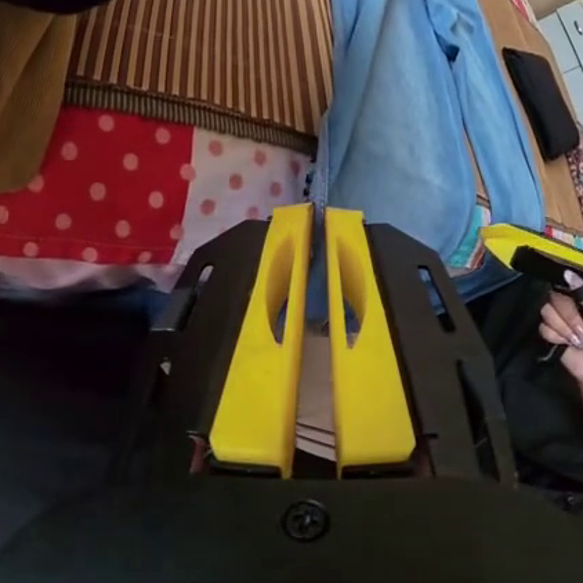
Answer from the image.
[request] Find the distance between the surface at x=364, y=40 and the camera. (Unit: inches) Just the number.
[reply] 11.2
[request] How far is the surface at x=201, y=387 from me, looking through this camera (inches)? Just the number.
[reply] 3.0
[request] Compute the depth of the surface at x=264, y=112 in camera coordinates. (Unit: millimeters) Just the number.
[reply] 213
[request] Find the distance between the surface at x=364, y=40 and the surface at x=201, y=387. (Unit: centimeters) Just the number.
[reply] 32.5
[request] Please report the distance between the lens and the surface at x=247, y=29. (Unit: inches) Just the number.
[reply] 8.3
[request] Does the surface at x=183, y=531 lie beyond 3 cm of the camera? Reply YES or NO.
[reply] YES
